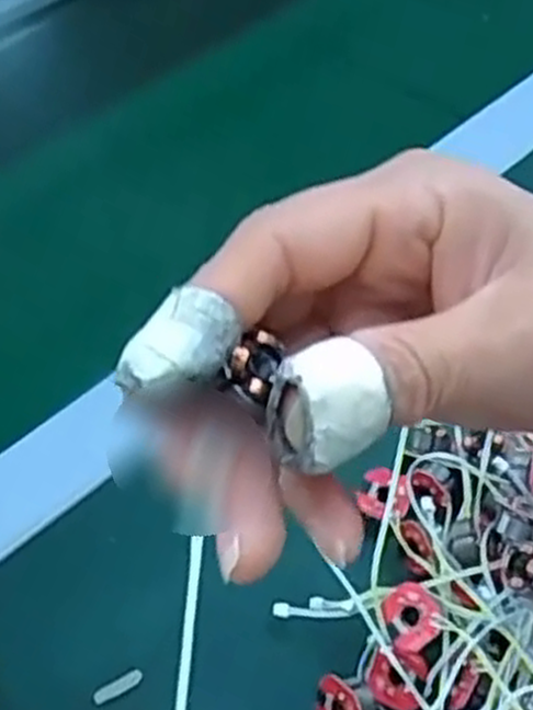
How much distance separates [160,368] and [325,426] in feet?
0.104

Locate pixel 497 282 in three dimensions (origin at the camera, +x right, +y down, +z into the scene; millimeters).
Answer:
(45, -15, 174)

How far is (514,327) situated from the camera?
16.7 cm

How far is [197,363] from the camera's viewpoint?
0.492ft

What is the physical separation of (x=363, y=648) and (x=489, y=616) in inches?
1.78

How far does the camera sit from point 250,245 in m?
0.164

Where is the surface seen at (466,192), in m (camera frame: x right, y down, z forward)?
(0.040, -0.032, 0.174)

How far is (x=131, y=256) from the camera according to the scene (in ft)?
2.446

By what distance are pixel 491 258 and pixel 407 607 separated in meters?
0.172

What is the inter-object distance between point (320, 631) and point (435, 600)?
0.042m

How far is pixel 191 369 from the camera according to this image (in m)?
0.149

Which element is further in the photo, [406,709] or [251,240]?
[406,709]

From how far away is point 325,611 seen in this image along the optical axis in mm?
322

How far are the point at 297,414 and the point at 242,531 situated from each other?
0.023 metres

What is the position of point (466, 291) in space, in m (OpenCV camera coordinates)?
(0.040, -0.013, 0.177)

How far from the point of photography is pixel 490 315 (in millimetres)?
170

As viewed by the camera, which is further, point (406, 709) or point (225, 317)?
point (406, 709)

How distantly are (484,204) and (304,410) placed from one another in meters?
0.057

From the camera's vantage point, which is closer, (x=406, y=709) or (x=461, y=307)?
(x=461, y=307)

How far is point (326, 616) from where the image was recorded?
321mm

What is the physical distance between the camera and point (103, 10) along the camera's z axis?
629 millimetres
